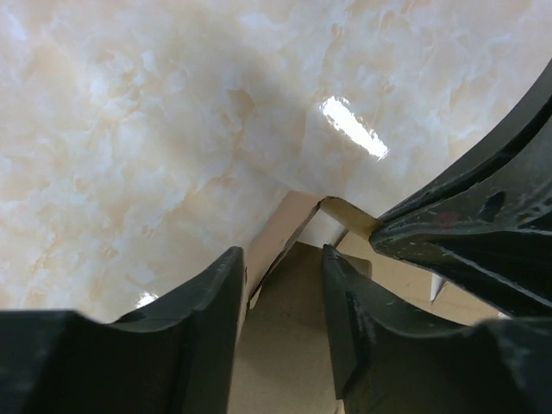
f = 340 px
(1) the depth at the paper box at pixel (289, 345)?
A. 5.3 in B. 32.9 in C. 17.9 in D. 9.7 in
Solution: A.
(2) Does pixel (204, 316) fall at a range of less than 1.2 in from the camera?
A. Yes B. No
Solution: B.
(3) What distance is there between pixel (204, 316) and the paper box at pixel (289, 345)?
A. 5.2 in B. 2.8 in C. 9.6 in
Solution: B.
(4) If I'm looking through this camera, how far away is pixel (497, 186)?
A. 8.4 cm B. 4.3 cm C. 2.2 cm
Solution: A.
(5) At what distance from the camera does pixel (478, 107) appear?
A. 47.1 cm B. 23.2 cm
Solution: B.
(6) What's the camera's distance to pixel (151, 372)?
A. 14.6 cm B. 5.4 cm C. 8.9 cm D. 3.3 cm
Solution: B.
